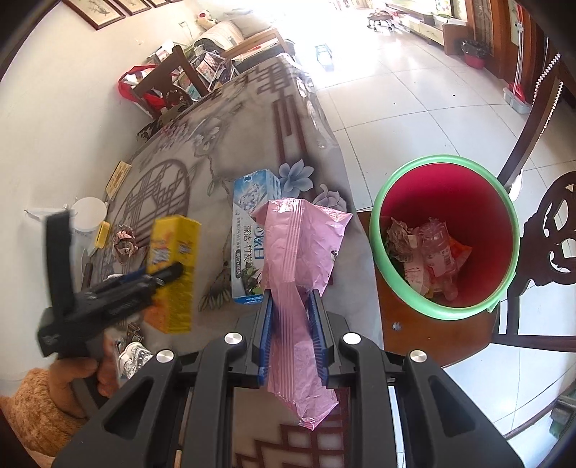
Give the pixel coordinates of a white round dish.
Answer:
[88, 212]

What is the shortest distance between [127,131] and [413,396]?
136.3cm

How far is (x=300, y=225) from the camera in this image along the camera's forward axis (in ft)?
0.415

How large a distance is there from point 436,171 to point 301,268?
31.7 centimetres

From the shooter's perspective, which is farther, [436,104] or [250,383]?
[436,104]

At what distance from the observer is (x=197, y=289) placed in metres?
0.282

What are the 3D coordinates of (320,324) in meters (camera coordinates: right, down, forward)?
(0.013, 0.034, 0.087)

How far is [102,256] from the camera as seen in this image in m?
0.511

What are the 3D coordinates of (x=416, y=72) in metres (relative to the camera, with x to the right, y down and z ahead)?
(1.048, -1.398, 1.179)

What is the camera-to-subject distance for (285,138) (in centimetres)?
30.9

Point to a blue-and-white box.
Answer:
[251,230]

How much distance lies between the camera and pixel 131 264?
39.1cm

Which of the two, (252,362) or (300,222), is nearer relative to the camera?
(252,362)

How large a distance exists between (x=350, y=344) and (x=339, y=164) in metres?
0.251

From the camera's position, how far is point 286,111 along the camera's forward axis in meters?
0.335

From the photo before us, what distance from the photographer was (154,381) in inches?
1.94

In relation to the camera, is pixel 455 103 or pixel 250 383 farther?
pixel 455 103

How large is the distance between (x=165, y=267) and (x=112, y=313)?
8.6 centimetres

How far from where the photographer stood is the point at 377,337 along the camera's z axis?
0.631ft

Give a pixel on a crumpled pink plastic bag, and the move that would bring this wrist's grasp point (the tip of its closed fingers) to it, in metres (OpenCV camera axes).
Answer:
(298, 252), offset (0.004, -0.031, -0.005)
